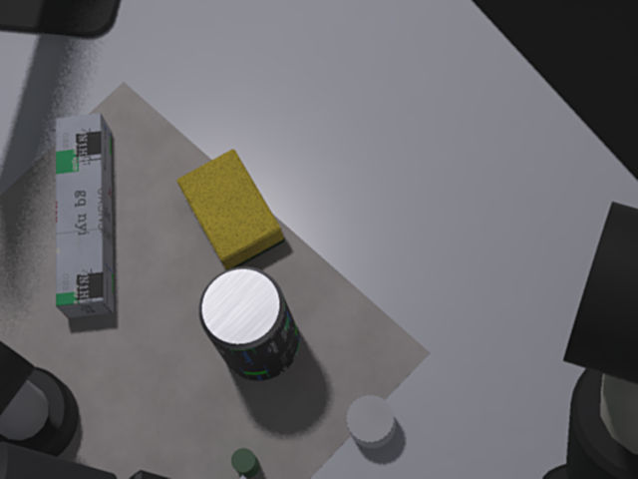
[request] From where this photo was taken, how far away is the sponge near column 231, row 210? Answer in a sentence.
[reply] Looking through the camera, the sponge near column 231, row 210 is about 1.153 m away.
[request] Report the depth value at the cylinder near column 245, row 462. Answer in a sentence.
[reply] The cylinder near column 245, row 462 appears at a camera distance of 1.071 m.
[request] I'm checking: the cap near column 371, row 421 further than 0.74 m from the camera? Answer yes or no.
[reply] Yes
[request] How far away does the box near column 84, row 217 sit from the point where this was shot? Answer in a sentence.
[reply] The distance between the lens and the box near column 84, row 217 is 1.164 m.
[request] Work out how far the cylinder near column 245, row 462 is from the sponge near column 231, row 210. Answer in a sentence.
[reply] distance from the cylinder near column 245, row 462 to the sponge near column 231, row 210 is roughly 0.238 m
